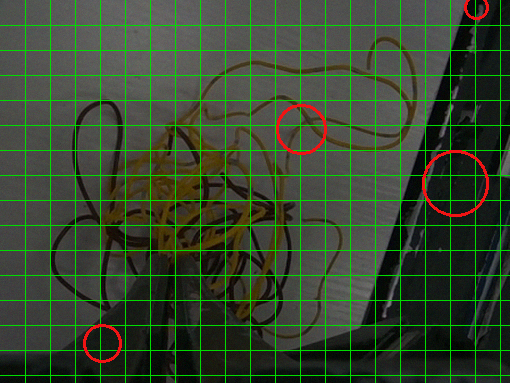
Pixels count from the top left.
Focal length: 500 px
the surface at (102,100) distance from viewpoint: 19 cm
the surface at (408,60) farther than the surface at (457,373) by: 22 cm
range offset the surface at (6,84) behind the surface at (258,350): 10 cm
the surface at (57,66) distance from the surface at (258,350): 15 cm
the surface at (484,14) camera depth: 28 cm
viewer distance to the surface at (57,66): 18 cm
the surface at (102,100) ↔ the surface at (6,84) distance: 4 cm
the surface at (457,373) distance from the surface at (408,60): 24 cm
